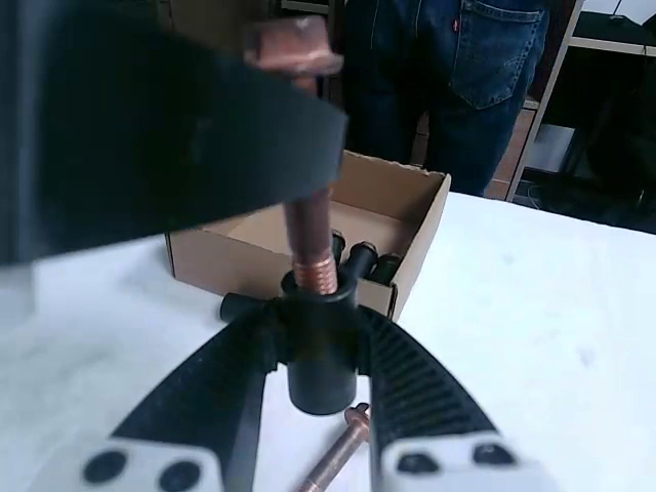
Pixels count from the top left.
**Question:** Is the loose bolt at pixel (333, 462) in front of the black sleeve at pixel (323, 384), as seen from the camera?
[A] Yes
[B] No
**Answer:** B

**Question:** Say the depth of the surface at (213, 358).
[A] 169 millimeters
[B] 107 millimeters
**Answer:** B

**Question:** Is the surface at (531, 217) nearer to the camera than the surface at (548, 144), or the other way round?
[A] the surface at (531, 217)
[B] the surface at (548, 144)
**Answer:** A

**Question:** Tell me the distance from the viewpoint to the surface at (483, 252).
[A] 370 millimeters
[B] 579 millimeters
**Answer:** A

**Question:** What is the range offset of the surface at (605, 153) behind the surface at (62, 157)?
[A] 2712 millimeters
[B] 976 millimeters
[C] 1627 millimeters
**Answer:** C

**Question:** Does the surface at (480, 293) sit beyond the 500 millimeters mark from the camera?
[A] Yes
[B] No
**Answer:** B

